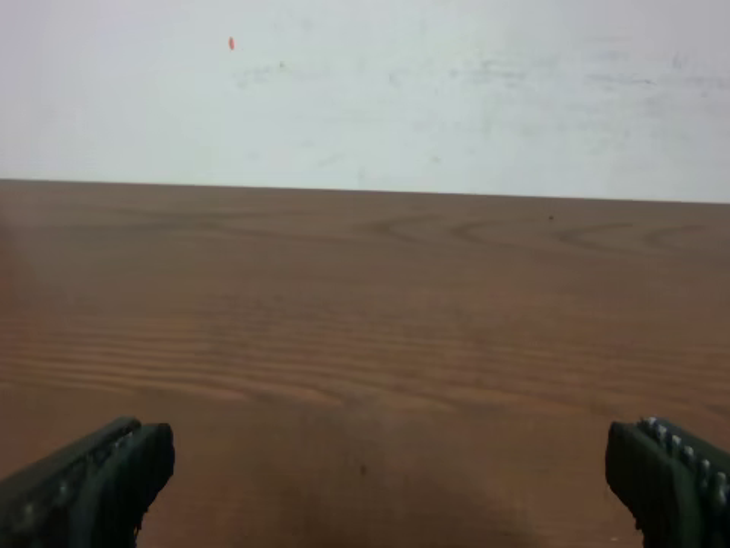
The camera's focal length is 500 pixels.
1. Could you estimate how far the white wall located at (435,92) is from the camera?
Maybe 21.5 inches.
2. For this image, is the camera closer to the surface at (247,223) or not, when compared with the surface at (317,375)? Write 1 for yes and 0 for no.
0
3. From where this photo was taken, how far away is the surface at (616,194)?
I'd say 23.0 inches.
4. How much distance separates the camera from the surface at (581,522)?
Roughly 9.7 inches from the viewpoint.
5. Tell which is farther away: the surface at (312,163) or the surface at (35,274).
The surface at (312,163) is further.
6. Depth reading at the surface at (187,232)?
I'd estimate 20.9 inches.
